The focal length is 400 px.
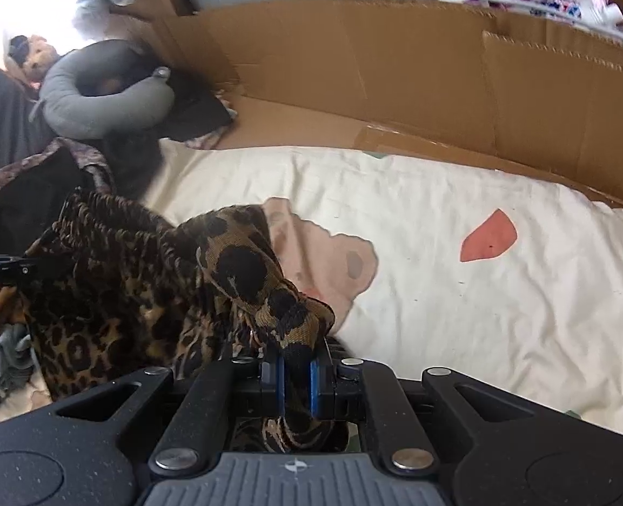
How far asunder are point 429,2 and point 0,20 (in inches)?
32.69

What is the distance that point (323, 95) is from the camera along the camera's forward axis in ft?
2.08

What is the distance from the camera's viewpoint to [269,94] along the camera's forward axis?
728 mm

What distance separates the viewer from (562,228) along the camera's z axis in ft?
1.32

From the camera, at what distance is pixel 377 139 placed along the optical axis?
596 millimetres

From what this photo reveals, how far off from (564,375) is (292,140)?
53.5 centimetres

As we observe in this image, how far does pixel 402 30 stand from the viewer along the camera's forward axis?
42.1cm

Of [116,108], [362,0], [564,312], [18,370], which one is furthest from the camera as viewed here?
[116,108]

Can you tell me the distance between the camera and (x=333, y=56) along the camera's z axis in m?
0.54

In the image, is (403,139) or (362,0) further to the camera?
(403,139)

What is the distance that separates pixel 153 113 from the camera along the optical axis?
2.225ft

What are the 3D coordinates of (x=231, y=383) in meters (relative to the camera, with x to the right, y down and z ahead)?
(-0.018, 0.029, 0.086)

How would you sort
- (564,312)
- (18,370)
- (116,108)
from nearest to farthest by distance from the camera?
(564,312) < (18,370) < (116,108)

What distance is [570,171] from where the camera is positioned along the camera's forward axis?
16.76 inches

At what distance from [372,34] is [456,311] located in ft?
1.16

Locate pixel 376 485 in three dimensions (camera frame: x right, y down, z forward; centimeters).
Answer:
(1.0, 3.4, 5.2)

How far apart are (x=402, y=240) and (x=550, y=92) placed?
24.7 cm

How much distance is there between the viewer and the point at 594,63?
0.27 m

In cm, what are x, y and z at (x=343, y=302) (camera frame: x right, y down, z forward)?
(3.8, 5.7, 46.3)

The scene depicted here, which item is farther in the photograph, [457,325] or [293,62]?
[293,62]

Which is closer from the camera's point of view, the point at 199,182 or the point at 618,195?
the point at 618,195

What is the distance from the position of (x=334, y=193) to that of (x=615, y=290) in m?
0.38

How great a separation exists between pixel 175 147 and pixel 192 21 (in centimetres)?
24.3
